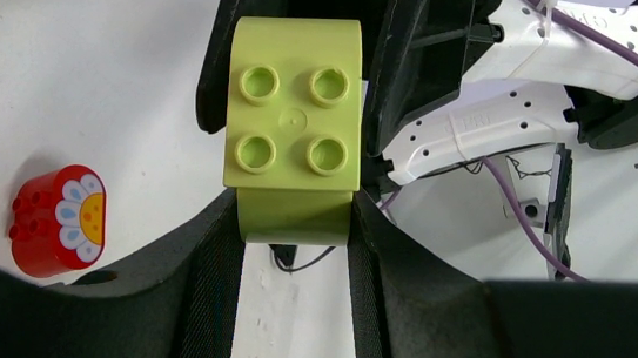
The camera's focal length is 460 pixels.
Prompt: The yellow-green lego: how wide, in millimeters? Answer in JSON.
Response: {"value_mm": 33}

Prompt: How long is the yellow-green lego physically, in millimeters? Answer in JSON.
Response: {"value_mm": 60}

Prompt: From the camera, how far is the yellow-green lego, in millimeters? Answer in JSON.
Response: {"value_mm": 115}

